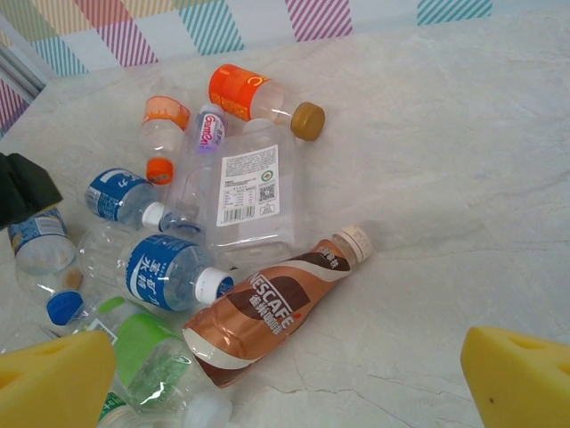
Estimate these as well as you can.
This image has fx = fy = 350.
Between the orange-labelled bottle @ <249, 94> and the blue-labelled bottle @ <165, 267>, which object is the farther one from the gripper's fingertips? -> The orange-labelled bottle
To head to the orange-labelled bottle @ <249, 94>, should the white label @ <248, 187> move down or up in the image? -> Up
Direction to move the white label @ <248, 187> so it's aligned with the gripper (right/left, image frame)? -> Right
